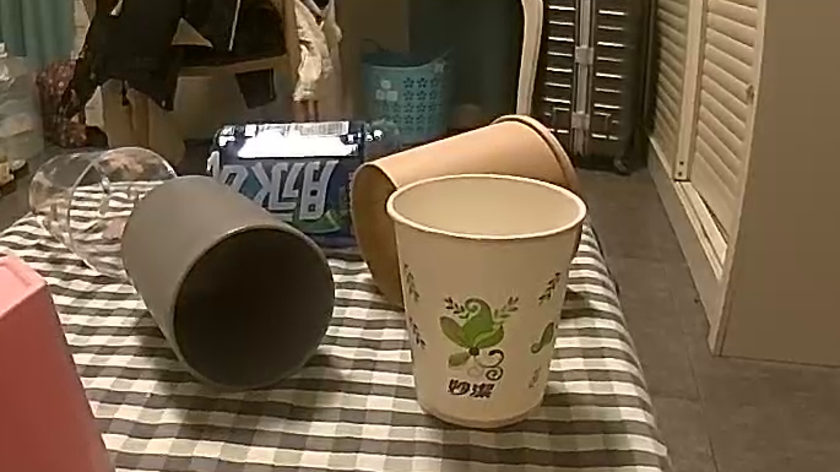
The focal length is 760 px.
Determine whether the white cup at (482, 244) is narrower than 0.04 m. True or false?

False.

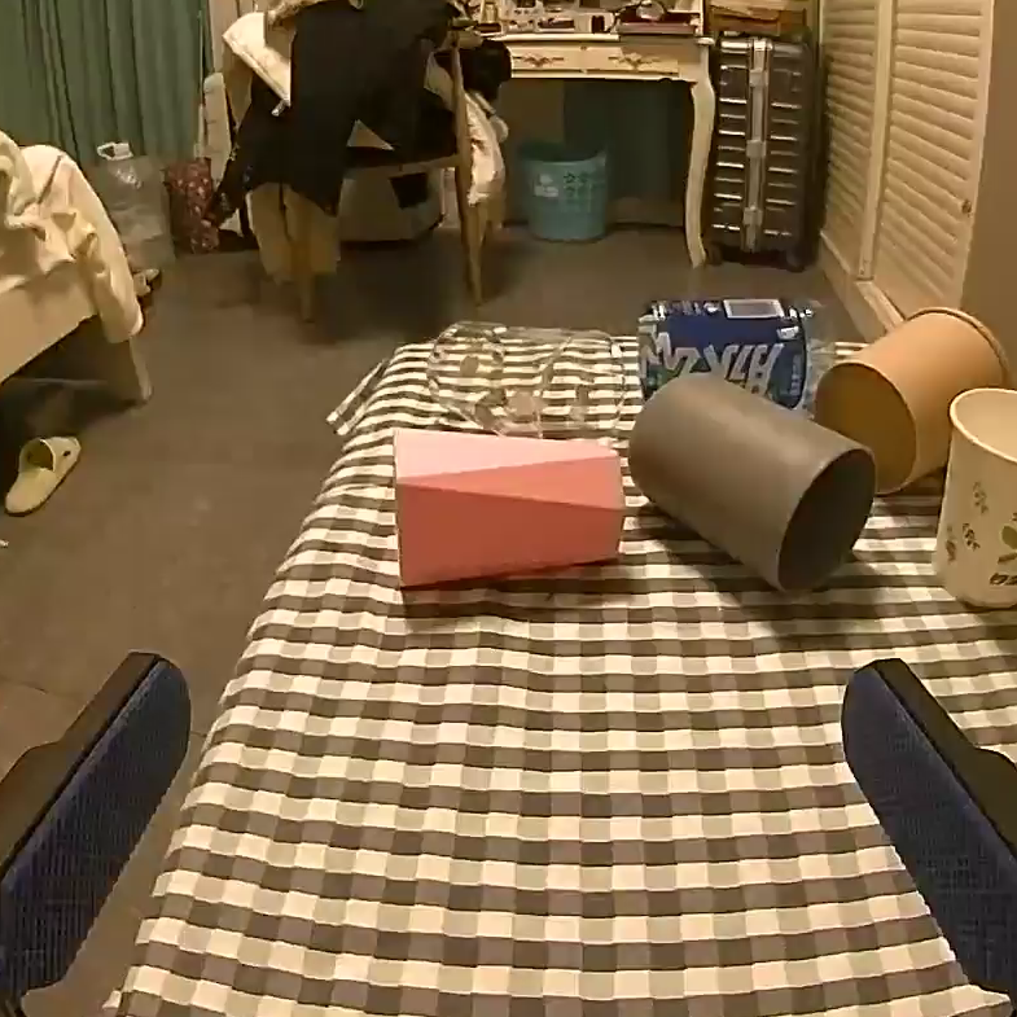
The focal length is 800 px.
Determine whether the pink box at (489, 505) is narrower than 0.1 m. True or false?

True.

